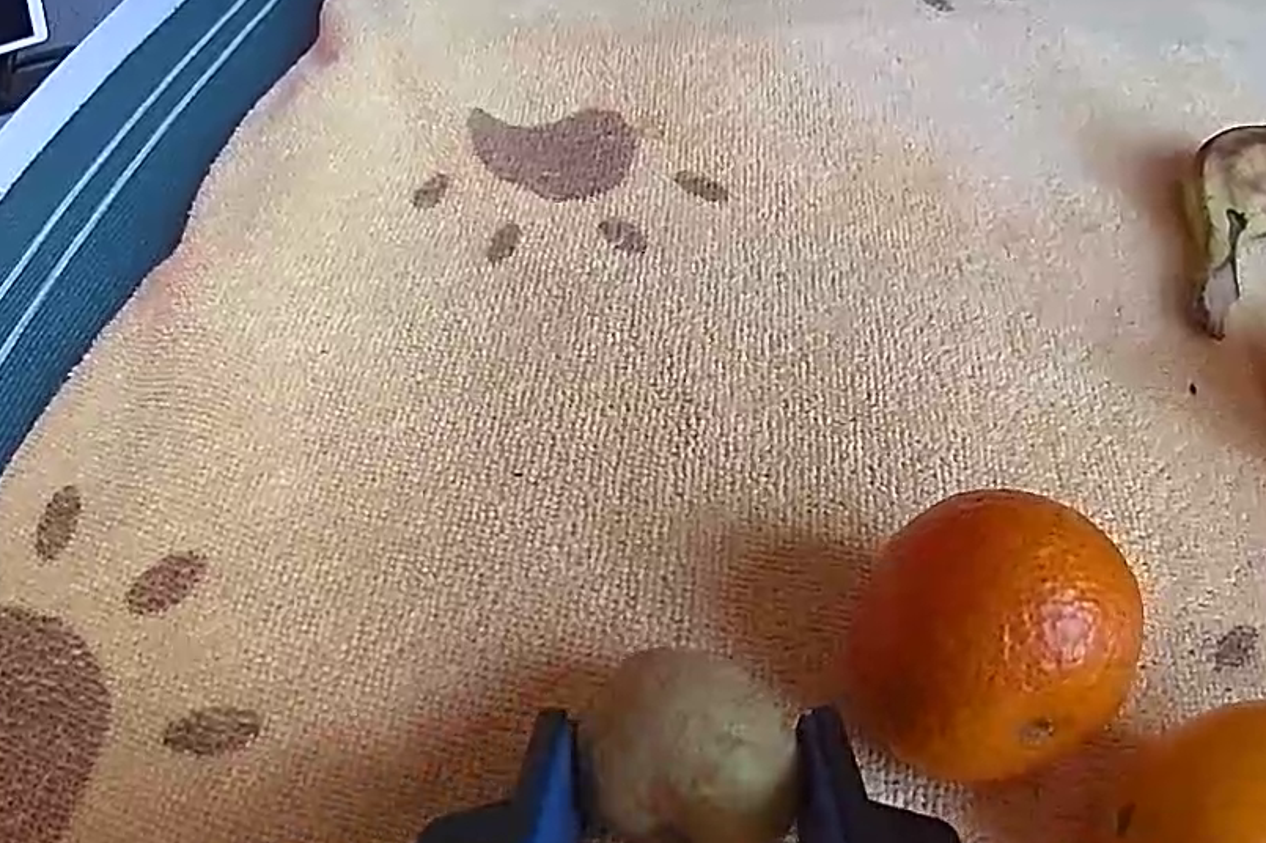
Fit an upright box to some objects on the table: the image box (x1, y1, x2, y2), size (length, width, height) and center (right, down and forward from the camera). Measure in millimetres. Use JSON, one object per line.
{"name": "orange fruit", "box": [848, 491, 1143, 783], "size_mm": [35, 29, 34], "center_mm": [45, 31, 117]}

